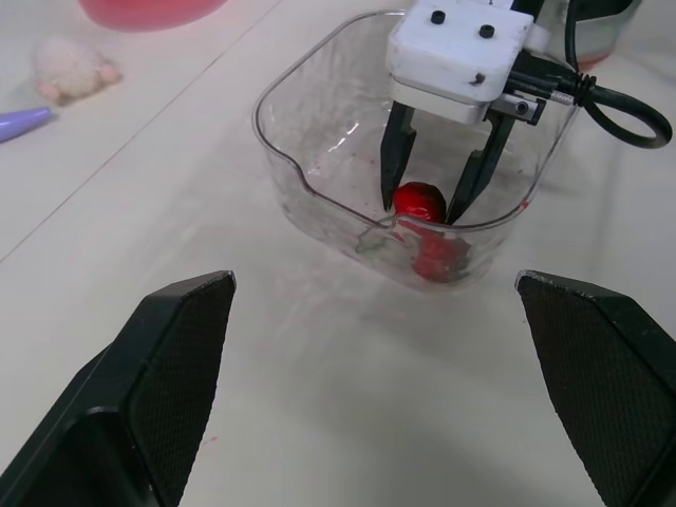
For the point at (155, 483) versus the point at (382, 156), the deeper object is the point at (382, 156).
The distance between the lens and the point at (127, 127) is 33.0 cm.
The camera is separated from the point at (319, 274) by 25.0 cm.
For the point at (93, 30) versus the point at (220, 87), the deeper object is the point at (93, 30).
The point at (161, 264) sits 25.8 cm from the camera.
distance from the point at (127, 127) to the point at (161, 264) is roughly 14.3 cm
